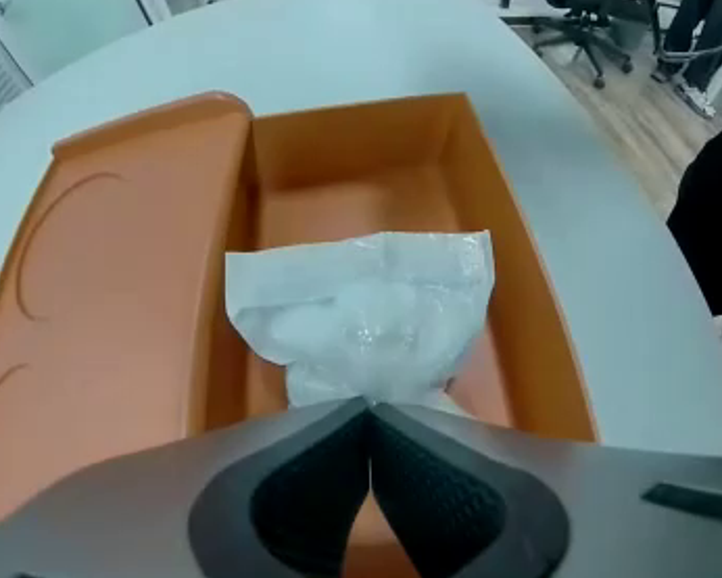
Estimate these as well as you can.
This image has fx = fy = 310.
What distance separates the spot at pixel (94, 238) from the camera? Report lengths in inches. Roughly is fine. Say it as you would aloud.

Five inches.

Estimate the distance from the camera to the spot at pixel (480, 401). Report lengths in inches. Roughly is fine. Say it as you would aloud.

Six inches.

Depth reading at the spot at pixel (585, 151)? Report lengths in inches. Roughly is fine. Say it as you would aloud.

Seven inches.

